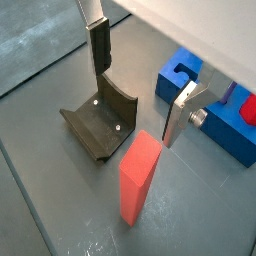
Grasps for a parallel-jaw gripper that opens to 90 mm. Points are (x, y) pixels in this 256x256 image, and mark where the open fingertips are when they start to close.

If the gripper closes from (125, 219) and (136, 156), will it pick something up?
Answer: No

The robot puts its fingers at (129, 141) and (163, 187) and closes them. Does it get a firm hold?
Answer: Yes

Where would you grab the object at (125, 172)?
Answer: [[121, 157], [157, 190]]

